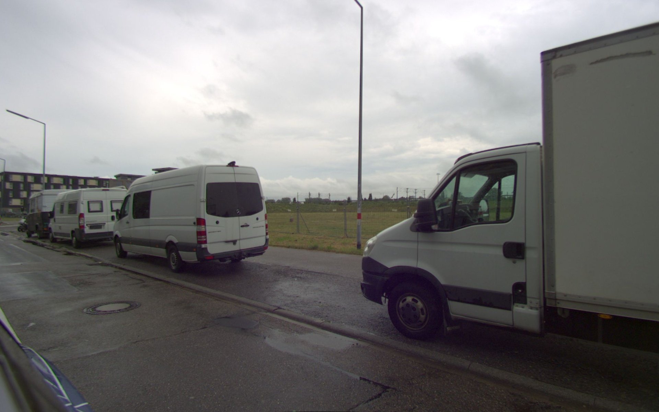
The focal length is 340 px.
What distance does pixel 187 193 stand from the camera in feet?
26.6

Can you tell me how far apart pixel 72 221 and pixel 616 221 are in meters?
17.5

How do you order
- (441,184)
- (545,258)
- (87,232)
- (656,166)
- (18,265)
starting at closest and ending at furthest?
(656,166) → (545,258) → (441,184) → (18,265) → (87,232)

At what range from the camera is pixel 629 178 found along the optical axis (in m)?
2.69

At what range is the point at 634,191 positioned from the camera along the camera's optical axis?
2671mm

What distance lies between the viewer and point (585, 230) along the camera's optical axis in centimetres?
287

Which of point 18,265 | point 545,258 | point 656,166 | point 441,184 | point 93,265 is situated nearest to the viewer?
point 656,166

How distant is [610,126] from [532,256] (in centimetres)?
124

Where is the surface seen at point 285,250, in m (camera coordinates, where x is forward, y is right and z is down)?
(12.32, -1.41, 1.61)

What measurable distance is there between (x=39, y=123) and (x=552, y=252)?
35386 mm

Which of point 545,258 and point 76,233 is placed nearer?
point 545,258

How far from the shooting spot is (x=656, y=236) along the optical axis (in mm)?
2586

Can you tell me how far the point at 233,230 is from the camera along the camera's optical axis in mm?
8148

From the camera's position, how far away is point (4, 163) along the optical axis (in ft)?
150

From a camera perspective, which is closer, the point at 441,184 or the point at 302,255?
the point at 441,184

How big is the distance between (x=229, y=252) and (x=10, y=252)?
35.5 ft

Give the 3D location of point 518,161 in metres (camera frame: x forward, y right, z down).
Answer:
(3.38, 1.92, -0.42)

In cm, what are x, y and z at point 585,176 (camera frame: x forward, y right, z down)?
(288, 220, -23)

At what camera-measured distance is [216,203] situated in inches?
312

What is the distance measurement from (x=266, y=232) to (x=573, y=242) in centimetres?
700

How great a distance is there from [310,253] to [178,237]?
4.66 m

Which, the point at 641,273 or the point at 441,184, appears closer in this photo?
the point at 641,273

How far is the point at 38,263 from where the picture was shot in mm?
10246
